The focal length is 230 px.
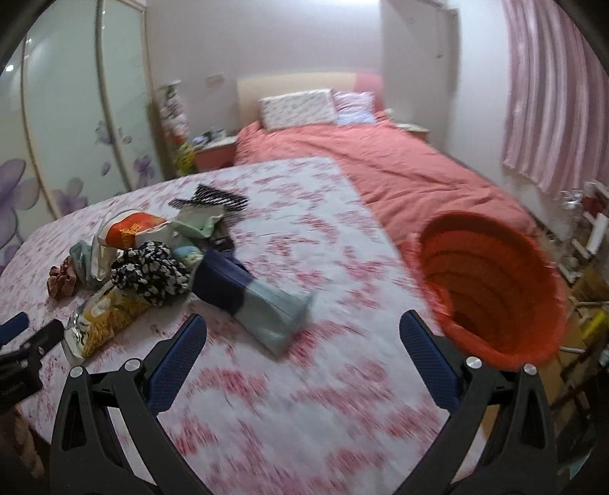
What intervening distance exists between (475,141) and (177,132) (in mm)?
3266

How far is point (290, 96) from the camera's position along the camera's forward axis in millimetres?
1830

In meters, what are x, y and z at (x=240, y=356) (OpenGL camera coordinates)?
(-0.053, -0.088, -0.172)

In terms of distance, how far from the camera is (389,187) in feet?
3.227

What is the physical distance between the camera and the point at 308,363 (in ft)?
0.542

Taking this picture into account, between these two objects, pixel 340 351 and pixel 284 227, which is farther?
pixel 284 227

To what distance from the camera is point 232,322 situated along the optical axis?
0.199m

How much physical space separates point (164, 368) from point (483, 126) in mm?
3105

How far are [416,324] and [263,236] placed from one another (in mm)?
237

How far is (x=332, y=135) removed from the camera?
5.779ft

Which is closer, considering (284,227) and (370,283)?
(370,283)

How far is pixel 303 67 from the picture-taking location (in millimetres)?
1794

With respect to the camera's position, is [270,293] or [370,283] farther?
[370,283]

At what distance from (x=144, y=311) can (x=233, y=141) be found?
2089 millimetres

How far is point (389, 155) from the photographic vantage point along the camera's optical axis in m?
1.350

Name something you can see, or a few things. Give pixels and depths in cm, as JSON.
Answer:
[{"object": "coral duvet", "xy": [400, 171], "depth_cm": 114.0}, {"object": "orange basket", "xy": [491, 286], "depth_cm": 33.9}]

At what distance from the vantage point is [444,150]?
2598mm

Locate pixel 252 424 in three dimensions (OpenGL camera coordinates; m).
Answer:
(-0.037, -0.123, -0.127)
